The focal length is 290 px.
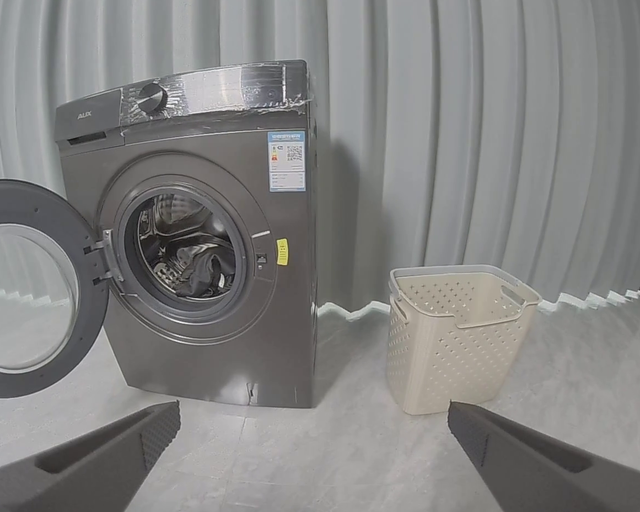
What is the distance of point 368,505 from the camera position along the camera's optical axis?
1.595 ft

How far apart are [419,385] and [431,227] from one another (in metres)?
0.67

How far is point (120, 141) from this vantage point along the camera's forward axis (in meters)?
0.48

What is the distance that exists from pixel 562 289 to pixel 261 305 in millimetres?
1531

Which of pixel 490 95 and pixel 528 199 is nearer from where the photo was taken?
pixel 490 95

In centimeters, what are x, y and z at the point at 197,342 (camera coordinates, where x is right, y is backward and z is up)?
(-30.6, -66.0, -21.6)

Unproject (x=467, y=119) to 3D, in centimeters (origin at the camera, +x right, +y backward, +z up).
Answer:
(55.5, -95.4, 51.2)

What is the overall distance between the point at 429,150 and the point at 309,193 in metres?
0.70

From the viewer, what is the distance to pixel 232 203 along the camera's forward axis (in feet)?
1.78

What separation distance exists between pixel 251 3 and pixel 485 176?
1.08m

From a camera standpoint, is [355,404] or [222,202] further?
[355,404]

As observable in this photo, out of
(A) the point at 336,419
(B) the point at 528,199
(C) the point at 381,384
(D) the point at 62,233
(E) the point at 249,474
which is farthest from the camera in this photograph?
(B) the point at 528,199

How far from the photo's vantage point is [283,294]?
60.1 centimetres

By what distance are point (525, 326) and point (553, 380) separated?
0.40 m

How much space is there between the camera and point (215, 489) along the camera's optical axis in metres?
0.50

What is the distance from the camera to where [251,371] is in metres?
0.69

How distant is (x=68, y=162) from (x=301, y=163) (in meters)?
0.54

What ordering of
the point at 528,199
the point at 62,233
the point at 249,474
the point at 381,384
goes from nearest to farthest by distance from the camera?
1. the point at 62,233
2. the point at 249,474
3. the point at 381,384
4. the point at 528,199

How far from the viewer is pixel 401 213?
1.11 metres

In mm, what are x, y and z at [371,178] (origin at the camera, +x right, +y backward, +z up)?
(192, -1047, 291)

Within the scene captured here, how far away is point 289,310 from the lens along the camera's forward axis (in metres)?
0.61

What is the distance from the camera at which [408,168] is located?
104.2 cm

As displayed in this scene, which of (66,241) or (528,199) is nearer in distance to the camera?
(66,241)
